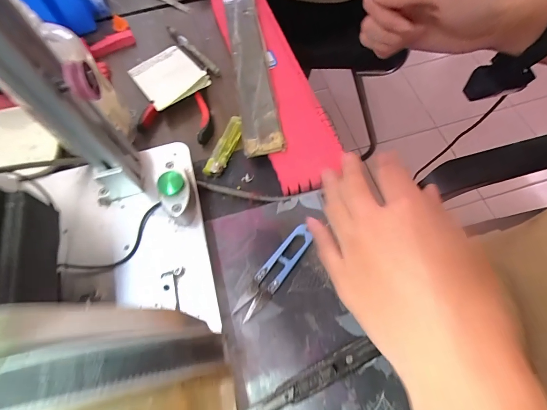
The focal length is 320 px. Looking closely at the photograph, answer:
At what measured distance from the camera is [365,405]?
0.833 ft

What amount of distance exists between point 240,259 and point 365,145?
964mm

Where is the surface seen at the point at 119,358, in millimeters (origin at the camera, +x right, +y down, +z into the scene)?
(-47, 47, 99)

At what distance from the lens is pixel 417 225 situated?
175 mm

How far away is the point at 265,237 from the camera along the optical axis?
1.045ft

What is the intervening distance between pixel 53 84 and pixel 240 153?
18.6 cm

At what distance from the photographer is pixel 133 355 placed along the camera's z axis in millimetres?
102

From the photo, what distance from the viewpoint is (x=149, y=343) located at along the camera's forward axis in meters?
0.106

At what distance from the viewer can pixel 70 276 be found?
0.929ft

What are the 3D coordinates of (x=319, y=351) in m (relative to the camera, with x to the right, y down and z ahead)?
(0.039, 0.123, 0.271)

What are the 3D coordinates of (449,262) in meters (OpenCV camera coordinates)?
(0.089, 0.029, 0.164)

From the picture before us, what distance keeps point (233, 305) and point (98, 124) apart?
0.618 feet

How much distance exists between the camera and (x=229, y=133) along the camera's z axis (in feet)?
1.203

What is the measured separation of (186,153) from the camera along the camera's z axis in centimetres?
33.7

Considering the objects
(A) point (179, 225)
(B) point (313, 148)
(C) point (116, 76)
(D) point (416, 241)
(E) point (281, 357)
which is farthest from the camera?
(C) point (116, 76)

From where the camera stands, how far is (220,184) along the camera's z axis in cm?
34.1

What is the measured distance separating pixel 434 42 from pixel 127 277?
0.366 m

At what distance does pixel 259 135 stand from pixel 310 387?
241mm

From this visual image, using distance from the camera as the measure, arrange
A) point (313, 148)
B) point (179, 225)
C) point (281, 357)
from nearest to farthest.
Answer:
point (281, 357) → point (179, 225) → point (313, 148)

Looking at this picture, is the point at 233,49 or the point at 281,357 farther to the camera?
the point at 233,49

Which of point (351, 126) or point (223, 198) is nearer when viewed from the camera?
point (223, 198)

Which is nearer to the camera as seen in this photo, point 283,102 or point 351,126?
point 283,102

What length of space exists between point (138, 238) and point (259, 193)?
12.4cm
